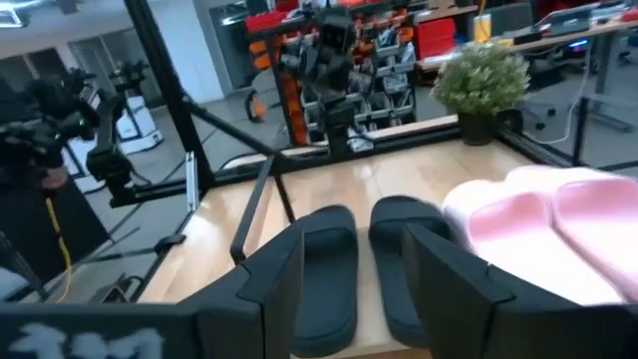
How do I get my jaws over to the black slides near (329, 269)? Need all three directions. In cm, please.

left by 0.1cm; down by 17.5cm; forward by 22.4cm

